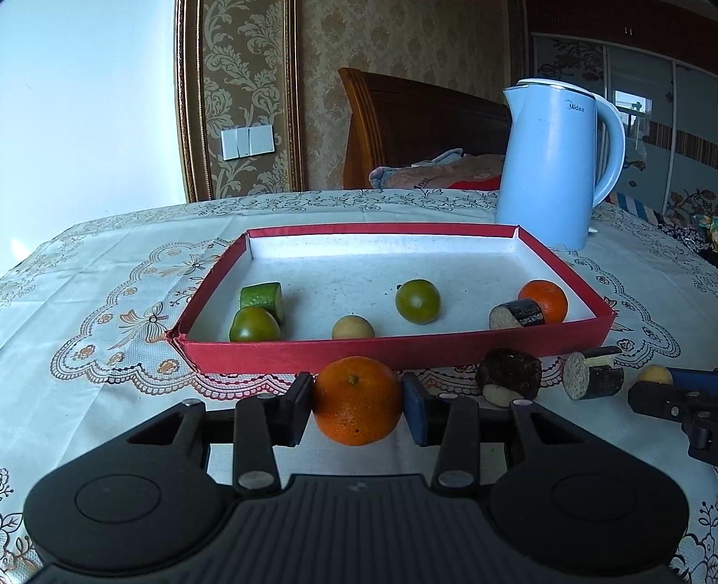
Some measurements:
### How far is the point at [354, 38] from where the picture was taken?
The point at [354, 38] has a depth from the camera of 1092 millimetres.

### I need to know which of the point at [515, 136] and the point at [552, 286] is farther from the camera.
Out of the point at [515, 136] and the point at [552, 286], the one further from the camera is the point at [515, 136].

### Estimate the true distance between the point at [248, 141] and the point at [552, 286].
Straight-line distance, the point at [248, 141] to the point at [552, 286]: 932 millimetres.

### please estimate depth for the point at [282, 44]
As far as I can tell, the point at [282, 44] is 851 millimetres from the camera.

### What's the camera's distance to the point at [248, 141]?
The estimated depth of the point at [248, 141] from the camera is 907 millimetres.

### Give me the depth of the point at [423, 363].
Seen from the camera, the point at [423, 363] lies at a depth of 210 millimetres.

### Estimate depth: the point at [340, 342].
The z-distance from the camera to the point at [340, 342] is 193 millimetres.

